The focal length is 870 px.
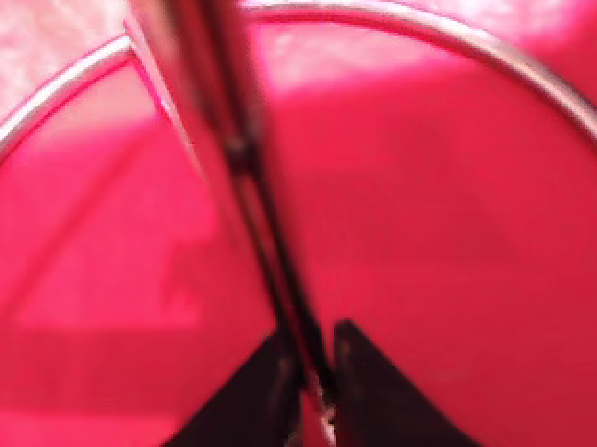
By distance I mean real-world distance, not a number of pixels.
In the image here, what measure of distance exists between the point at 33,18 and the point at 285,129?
0.056 meters

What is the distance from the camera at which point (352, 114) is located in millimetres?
153

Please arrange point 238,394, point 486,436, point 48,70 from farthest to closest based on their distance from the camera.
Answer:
point 48,70 > point 486,436 > point 238,394

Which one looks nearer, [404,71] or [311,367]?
[311,367]

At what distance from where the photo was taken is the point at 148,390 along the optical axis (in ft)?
0.472

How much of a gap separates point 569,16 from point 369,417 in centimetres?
9.0

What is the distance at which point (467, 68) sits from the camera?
0.504 ft

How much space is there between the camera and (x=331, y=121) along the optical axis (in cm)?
15.3

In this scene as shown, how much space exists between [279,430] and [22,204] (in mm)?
75

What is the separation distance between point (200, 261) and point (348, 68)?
4.4cm

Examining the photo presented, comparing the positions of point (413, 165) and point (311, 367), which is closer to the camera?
point (311, 367)

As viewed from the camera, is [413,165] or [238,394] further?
[413,165]

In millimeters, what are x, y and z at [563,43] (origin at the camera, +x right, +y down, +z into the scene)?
(47, -32, 154)

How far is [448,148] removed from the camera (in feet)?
0.492

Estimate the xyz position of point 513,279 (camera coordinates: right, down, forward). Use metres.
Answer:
(0.035, 0.009, 0.143)

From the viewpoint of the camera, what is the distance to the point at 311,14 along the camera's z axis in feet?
0.518

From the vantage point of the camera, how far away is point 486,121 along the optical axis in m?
0.150

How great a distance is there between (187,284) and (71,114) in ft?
0.131

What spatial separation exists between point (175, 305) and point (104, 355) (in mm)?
14

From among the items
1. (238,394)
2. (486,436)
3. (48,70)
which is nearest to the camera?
(238,394)

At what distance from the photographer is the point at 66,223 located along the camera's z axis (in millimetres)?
154

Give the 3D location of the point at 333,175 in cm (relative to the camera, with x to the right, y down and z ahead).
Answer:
(0.6, -0.8, 15.0)

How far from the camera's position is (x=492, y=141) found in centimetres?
14.9
